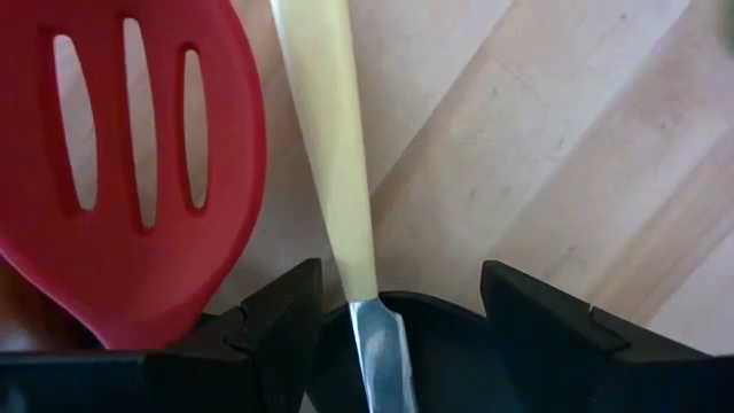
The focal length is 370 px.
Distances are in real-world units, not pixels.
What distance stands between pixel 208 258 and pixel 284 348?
0.030 metres

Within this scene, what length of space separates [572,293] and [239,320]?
0.125 meters

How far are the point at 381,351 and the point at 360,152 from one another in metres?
0.061

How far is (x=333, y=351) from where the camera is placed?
11.8 centimetres

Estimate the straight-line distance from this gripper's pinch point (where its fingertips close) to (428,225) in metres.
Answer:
0.022

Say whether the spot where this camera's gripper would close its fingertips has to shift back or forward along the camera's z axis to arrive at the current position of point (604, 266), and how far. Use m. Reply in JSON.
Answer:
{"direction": "forward", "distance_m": 0.029}

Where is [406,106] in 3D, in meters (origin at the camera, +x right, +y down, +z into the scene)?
(0.011, -0.031, 0.112)

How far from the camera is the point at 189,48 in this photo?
7.7 centimetres

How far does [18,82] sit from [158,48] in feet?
0.081

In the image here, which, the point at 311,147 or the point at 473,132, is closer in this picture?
the point at 311,147

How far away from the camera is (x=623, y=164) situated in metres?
0.128

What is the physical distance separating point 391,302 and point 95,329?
0.248ft

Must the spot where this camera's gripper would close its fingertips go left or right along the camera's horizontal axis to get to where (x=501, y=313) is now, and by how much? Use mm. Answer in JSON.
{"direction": "right", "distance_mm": 23}

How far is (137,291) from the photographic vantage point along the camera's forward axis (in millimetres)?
84

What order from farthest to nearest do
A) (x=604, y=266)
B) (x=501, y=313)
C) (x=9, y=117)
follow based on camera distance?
1. (x=604, y=266)
2. (x=501, y=313)
3. (x=9, y=117)

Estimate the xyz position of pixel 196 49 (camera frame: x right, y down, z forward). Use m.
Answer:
(-0.036, -0.033, 0.077)

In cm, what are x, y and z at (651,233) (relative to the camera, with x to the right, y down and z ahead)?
(10.5, 0.9, 13.8)

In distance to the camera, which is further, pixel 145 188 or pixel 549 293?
pixel 145 188

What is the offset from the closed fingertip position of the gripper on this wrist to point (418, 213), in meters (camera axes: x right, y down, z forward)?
(0.006, -0.018, 0.013)

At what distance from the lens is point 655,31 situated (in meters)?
0.116

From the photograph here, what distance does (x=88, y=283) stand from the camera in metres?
0.080

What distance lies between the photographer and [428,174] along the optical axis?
119mm

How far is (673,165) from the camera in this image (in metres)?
0.131

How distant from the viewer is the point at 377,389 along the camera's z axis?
0.116 m

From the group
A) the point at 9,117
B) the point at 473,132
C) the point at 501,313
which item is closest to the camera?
the point at 9,117

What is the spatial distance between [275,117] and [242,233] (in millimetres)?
39

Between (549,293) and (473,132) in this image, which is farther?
(473,132)
